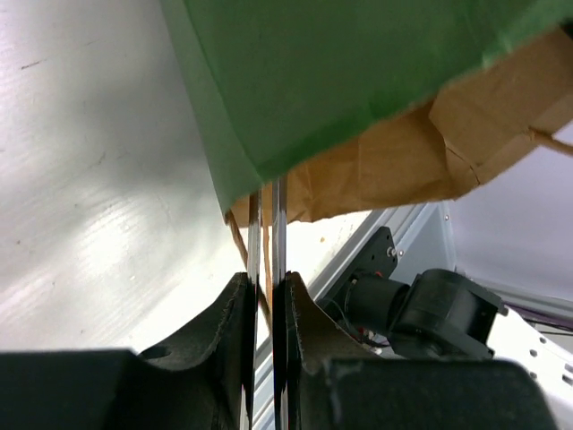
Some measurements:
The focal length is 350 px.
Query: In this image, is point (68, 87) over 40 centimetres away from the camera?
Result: no
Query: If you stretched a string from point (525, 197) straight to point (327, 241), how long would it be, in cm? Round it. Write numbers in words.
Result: thirty-six centimetres
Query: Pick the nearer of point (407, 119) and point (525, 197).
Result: point (407, 119)
